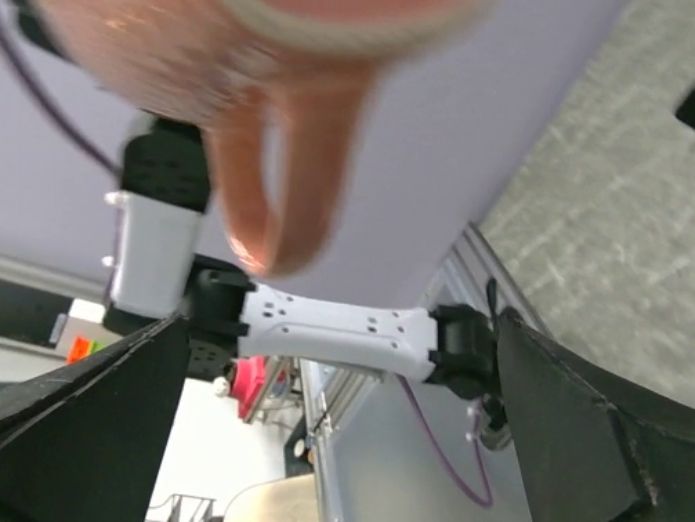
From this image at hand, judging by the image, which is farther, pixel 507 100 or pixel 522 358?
pixel 507 100

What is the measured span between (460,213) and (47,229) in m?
0.593

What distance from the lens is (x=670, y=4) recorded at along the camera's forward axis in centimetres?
60.9

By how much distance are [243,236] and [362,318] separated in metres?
0.418

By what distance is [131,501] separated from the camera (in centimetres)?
11.4

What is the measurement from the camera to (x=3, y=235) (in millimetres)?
742

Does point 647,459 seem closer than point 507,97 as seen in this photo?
Yes

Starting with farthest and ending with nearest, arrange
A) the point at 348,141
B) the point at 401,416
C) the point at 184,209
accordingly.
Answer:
the point at 401,416, the point at 184,209, the point at 348,141

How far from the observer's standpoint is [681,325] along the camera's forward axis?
476 mm

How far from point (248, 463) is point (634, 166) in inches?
87.59

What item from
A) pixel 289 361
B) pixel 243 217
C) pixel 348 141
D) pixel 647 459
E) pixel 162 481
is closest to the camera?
pixel 647 459

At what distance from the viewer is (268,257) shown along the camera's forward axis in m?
0.127

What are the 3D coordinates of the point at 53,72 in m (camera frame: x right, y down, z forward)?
(-0.346, -0.222, 0.638)

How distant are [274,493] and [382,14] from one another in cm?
172.9

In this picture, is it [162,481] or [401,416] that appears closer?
[401,416]

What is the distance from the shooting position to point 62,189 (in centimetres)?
71.8

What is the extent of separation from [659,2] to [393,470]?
72.5 cm

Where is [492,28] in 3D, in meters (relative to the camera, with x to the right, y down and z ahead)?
(0.186, -0.299, 0.688)

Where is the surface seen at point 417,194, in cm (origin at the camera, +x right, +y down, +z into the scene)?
(10.5, -10.0, 80.6)

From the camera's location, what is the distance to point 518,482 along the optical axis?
1.941 ft

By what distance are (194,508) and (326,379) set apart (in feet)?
4.504

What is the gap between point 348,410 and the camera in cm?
103.5

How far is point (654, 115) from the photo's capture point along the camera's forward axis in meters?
0.581
